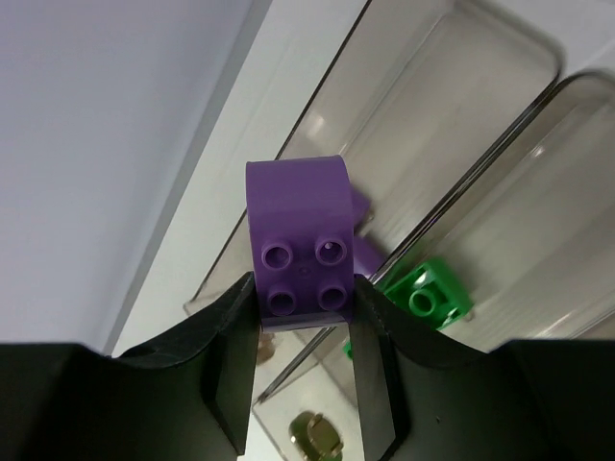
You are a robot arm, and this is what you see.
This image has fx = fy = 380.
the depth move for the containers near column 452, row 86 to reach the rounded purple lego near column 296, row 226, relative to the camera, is closer
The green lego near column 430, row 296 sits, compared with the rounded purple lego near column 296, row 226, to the right in the photo.
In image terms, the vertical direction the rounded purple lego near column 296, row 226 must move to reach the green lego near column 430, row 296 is down.
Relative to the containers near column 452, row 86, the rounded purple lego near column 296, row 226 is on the left in the image.
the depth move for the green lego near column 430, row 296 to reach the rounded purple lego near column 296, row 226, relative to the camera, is closer
